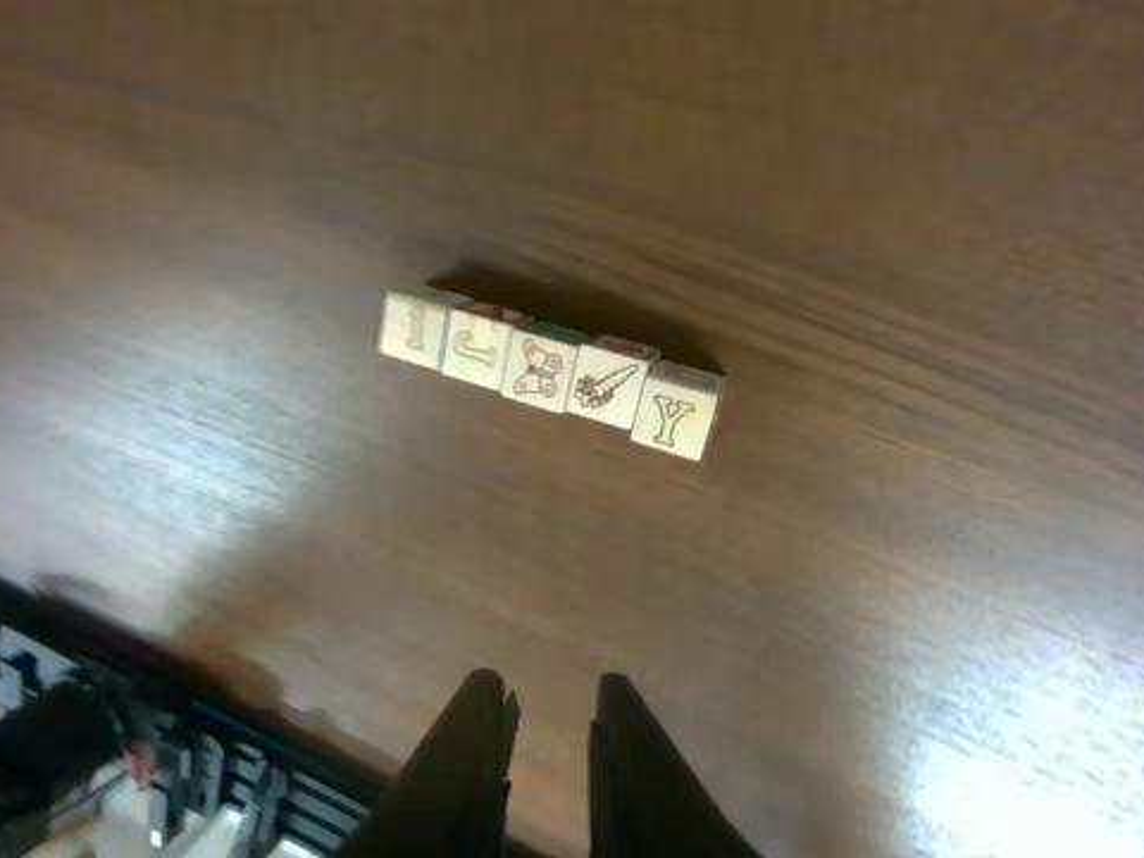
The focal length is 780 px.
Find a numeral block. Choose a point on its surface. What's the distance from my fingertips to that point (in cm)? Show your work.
Where the fingertips would meet: at (542, 710), depth ≈ 9.5 cm
Numeral block: at (415, 311), depth ≈ 34.2 cm
Forward = object depth - fingertip depth = 34.2 - 9.5 = 24.7 cm
Right of the fingertips ≈ -5.6 cm
Down from the fingertips ≈ -8.6 cm
Distance = √(forward² + right² + down²) = √(24.7² + (-5.6)² + (-8.6)²) = 26.7 cm
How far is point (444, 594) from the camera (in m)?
0.414
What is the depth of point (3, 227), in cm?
45.6
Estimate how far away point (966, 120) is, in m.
0.279
